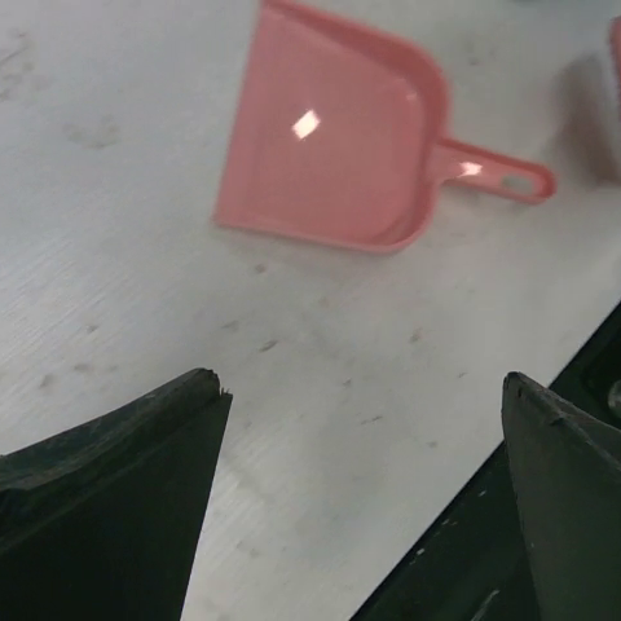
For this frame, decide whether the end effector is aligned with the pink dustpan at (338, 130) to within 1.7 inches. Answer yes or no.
no

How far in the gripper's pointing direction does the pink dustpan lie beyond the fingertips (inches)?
9.1

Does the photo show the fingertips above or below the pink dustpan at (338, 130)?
below

